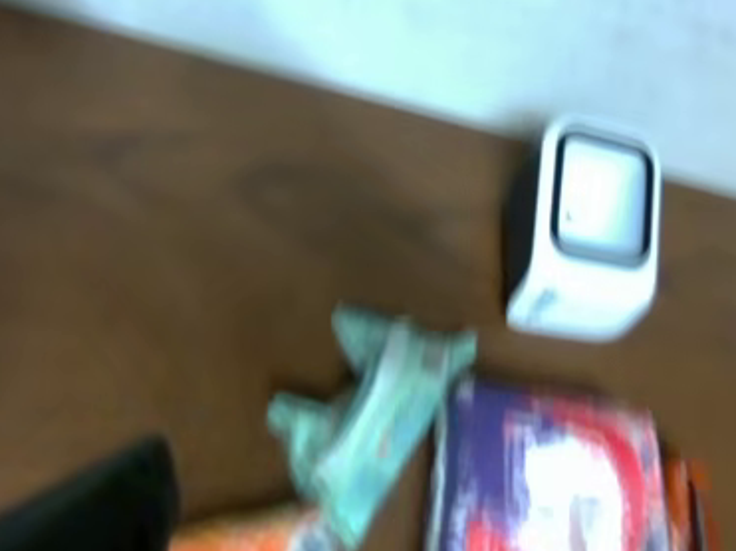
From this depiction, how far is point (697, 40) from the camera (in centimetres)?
38.7

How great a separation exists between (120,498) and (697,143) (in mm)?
499

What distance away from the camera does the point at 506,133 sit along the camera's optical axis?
1.605 feet

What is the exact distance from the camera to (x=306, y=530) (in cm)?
31.1

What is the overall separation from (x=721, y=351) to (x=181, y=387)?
1.202 ft

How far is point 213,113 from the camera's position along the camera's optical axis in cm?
43.4

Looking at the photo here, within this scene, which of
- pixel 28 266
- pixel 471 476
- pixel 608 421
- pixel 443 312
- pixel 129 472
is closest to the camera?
pixel 129 472

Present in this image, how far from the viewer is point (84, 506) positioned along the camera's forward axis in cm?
8.0

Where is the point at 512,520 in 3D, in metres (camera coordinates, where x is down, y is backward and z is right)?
(0.116, -0.303, 0.069)

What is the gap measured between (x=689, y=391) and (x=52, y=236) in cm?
40.8

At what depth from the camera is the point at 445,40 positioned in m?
0.417

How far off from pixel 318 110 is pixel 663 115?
25.4cm

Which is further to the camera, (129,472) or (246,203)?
(246,203)

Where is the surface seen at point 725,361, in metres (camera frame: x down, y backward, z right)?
(0.064, -0.443, 0.262)

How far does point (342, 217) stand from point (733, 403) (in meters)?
0.303

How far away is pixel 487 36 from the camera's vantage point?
409 millimetres

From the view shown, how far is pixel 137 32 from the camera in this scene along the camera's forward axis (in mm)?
444

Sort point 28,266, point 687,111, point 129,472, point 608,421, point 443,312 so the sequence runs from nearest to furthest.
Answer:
point 129,472 < point 608,421 < point 28,266 < point 443,312 < point 687,111

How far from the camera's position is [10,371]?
13.45 inches

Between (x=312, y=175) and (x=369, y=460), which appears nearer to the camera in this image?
(x=369, y=460)

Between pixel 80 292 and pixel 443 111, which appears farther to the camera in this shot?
pixel 443 111

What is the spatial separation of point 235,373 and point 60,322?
9.1cm

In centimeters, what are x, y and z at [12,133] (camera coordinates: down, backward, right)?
(-8.2, -39.5, -20.0)
